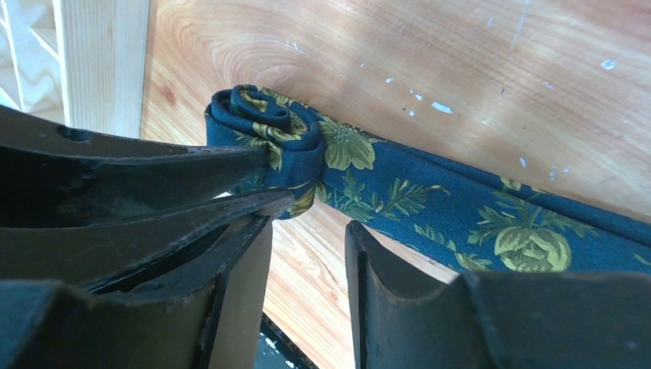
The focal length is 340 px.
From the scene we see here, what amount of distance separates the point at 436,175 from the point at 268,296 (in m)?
0.176

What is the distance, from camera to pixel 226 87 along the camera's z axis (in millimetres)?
210

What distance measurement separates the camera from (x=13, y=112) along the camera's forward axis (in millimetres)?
99

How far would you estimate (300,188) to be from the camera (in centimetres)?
16.2

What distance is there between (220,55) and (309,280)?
0.510 ft

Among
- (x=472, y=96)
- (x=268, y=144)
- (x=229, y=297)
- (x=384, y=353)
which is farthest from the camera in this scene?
(x=268, y=144)

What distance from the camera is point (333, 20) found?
0.156 m

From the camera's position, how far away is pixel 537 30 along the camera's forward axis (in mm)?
115

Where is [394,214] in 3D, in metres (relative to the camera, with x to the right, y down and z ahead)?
(0.032, 0.014, 0.155)

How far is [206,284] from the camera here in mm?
74

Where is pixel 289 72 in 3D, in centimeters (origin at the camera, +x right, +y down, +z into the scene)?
(-1.9, -6.0, 17.9)

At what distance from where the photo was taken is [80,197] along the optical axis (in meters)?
0.113

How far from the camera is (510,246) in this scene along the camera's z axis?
13.2 centimetres

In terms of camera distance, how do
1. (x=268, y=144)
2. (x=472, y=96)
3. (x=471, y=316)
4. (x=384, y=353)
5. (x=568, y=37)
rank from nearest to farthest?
(x=471, y=316) → (x=384, y=353) → (x=568, y=37) → (x=472, y=96) → (x=268, y=144)

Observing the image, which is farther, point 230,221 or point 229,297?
point 230,221

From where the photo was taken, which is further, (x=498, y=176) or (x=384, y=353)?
(x=498, y=176)

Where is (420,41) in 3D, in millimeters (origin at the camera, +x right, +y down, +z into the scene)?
(39, -59, 138)

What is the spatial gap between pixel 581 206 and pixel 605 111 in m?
0.033

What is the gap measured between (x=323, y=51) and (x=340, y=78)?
1.6 cm

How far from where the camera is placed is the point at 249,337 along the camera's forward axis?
105 mm

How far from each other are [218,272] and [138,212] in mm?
70

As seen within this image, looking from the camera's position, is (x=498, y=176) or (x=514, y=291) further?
(x=498, y=176)

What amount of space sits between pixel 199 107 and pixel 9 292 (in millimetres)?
216
